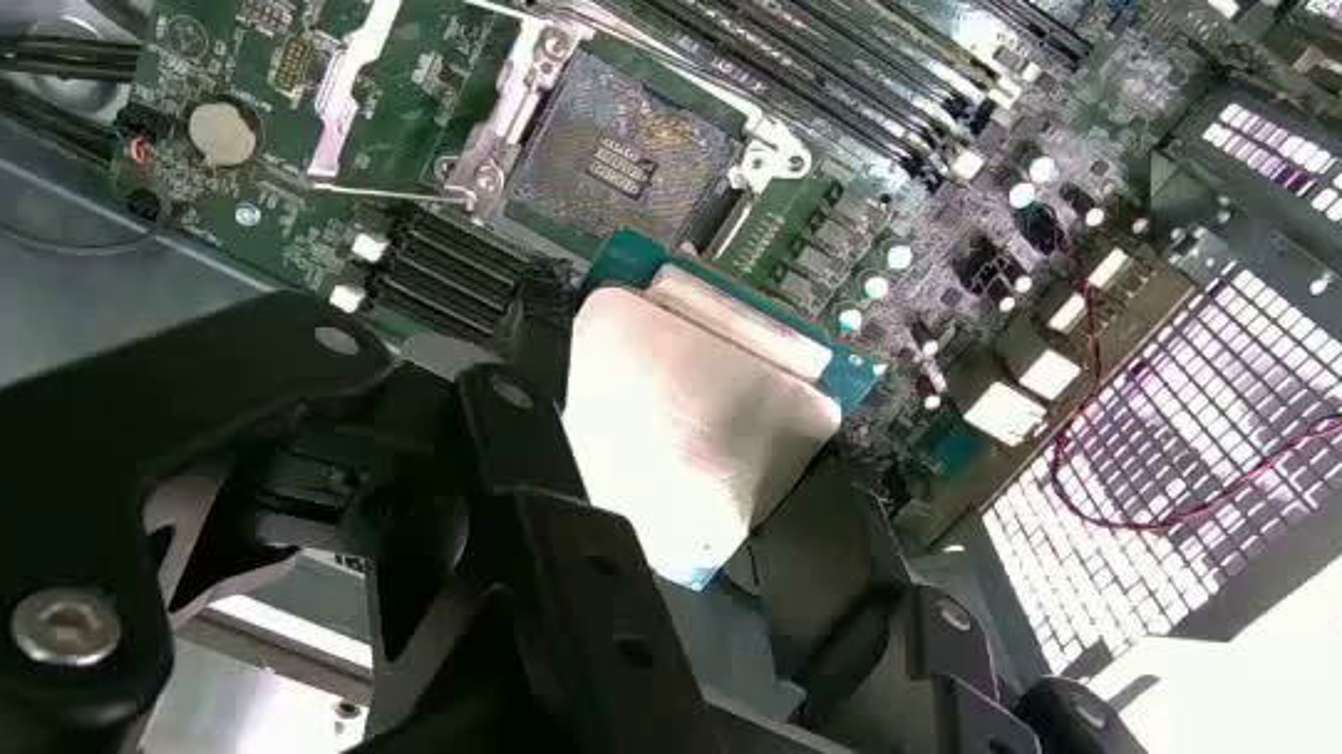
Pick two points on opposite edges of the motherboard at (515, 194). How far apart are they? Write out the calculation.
Actual span ≈ 32.8 cm
Endpoints: (122, 194), (1147, 194)
Apparent span = 1147 − 122 = 1025 px
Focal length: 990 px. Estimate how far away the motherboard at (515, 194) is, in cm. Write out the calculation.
Depth = focal length × actual span ÷ apparent span = 990 × 32.8 ÷ 1025 = 31.7 cm
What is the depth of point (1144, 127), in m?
0.300
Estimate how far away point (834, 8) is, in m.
0.281
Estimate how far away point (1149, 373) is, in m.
0.297
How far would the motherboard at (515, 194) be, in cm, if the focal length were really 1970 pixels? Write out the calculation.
Depth = focal length × actual span ÷ apparent span = 1970 × 32.8 ÷ 1025 = 63.0 cm
